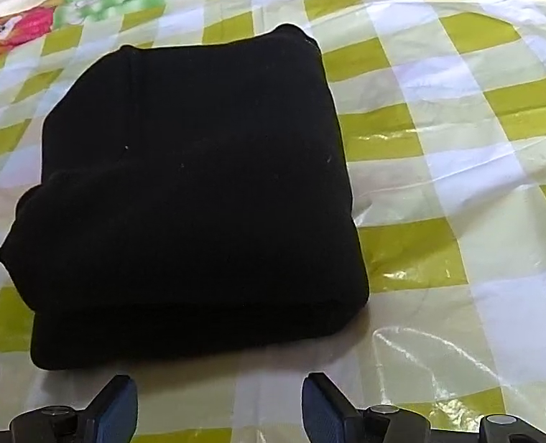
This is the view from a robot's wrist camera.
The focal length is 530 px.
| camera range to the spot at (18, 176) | 16.2 inches. |
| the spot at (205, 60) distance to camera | 14.6 inches. |
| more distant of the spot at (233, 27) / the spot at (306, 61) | The spot at (233, 27). |
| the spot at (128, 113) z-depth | 13.3 inches. |
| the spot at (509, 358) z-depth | 7.9 inches. |
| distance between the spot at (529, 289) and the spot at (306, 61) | 8.4 inches. |
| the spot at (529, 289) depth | 8.8 inches. |
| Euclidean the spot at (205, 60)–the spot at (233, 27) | 7.2 inches. |
